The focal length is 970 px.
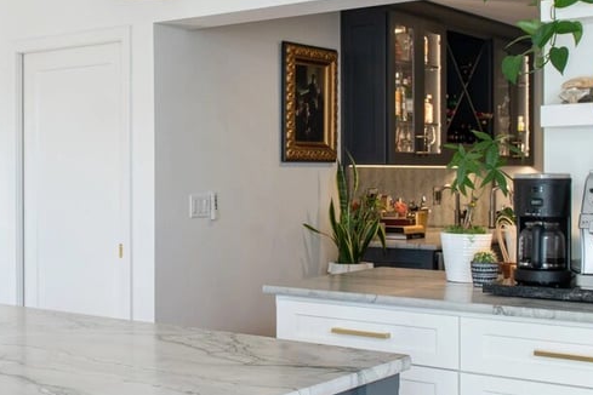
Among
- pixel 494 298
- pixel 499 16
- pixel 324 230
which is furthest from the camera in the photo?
pixel 499 16

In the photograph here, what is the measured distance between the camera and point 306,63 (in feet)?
19.1

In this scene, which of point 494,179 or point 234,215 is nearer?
point 494,179

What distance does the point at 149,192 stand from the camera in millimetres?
4622

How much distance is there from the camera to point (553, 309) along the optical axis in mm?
3111

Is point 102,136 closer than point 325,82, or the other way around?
point 102,136

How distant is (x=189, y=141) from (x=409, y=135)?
1.80 meters

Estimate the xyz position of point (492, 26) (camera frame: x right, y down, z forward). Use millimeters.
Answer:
(1401, -1247, 7288)

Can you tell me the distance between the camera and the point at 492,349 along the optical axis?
3.23 m

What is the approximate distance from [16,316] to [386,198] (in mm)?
4195

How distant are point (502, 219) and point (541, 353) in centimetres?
68

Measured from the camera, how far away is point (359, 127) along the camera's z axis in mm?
6089

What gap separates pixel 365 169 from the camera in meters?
6.62

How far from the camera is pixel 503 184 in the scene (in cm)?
358

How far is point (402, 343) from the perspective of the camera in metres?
3.39

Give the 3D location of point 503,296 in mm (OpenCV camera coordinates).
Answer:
(678, 329, 3357)

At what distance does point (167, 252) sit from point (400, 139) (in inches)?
77.6

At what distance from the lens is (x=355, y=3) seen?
164 inches

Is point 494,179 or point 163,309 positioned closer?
point 494,179

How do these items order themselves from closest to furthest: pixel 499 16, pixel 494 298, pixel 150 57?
pixel 494 298, pixel 150 57, pixel 499 16

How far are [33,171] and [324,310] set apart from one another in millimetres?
2267

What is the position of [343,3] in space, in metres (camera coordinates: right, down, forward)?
(0.19, -0.83, 4.19)

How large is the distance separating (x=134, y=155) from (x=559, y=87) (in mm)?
2057
